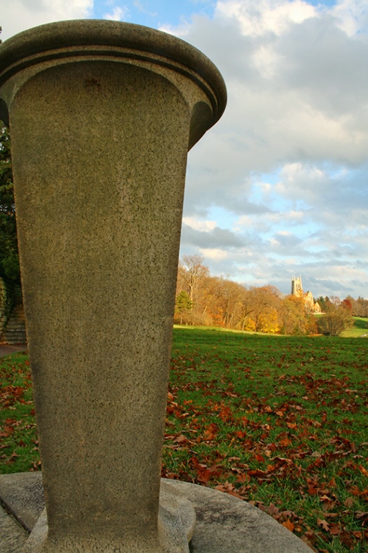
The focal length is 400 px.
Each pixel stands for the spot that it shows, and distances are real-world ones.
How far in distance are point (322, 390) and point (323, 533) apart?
514cm

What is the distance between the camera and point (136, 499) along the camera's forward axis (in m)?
1.87

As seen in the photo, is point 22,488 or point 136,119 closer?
point 136,119

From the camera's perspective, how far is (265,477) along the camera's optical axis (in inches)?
145

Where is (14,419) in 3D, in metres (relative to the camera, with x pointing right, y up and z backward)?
(-2.41, -2.03, -5.68)

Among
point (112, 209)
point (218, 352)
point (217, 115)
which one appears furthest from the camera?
point (218, 352)

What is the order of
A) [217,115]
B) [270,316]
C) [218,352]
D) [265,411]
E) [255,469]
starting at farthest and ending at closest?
[270,316] → [218,352] → [265,411] → [255,469] → [217,115]

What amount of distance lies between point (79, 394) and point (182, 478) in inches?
93.5

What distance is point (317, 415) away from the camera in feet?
19.2

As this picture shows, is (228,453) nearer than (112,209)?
No

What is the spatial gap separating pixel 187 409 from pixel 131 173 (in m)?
5.04

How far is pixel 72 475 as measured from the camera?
187 centimetres

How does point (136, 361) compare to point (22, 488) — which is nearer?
point (136, 361)

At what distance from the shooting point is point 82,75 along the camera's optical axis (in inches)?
69.3

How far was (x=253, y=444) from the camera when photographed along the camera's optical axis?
4555 mm

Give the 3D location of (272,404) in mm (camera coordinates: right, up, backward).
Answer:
(1436, -2081, -6484)

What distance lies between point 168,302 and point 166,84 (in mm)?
986

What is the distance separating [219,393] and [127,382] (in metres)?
5.79

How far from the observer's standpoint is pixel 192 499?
273 centimetres

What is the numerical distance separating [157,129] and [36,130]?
549mm

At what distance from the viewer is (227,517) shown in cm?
249

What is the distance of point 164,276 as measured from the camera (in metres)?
1.85

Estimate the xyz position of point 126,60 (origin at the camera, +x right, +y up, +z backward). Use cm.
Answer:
(-25, 93, -172)
